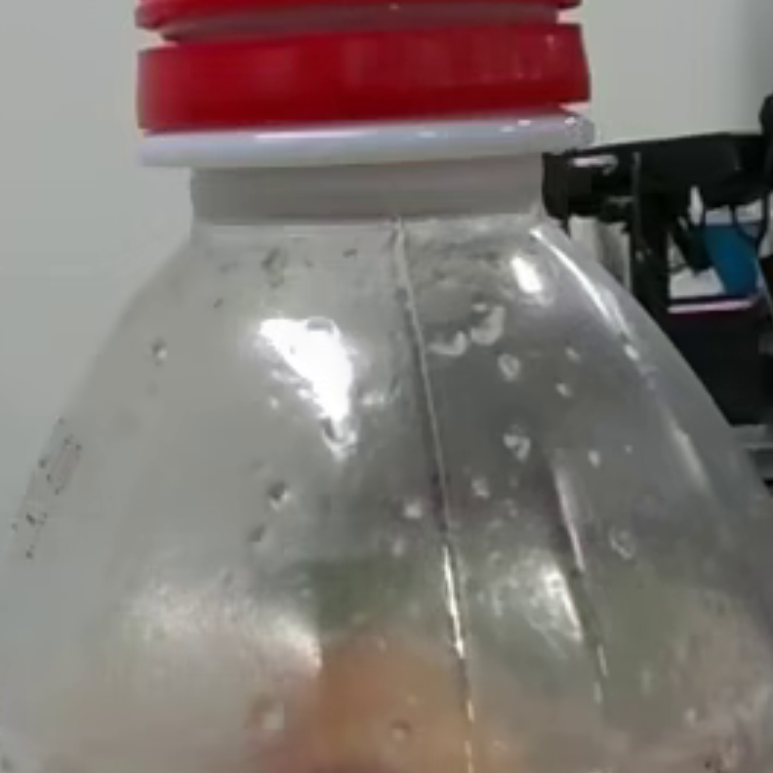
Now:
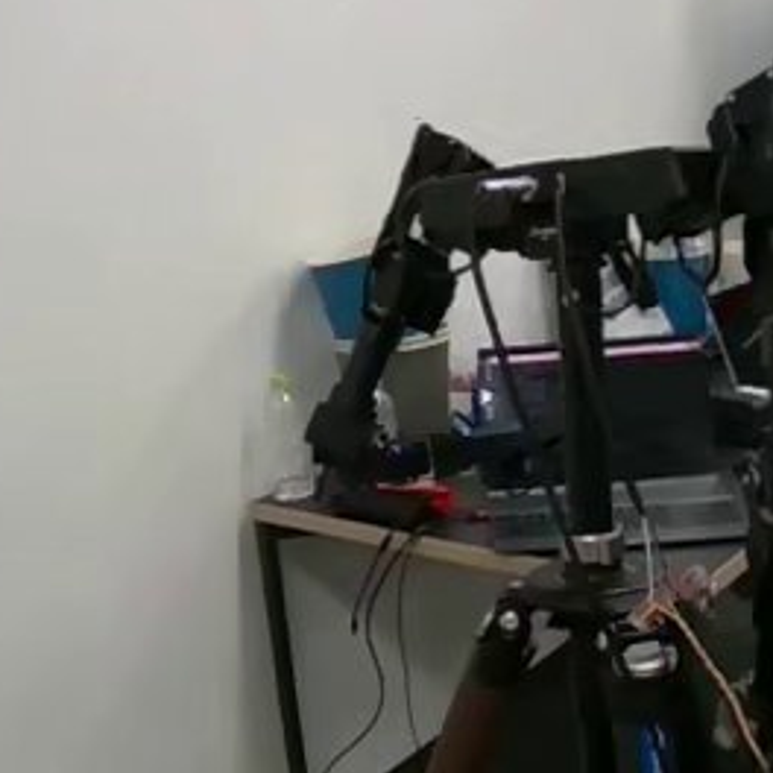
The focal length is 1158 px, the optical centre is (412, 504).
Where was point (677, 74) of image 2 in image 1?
[733, 44]
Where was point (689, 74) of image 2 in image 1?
[744, 43]
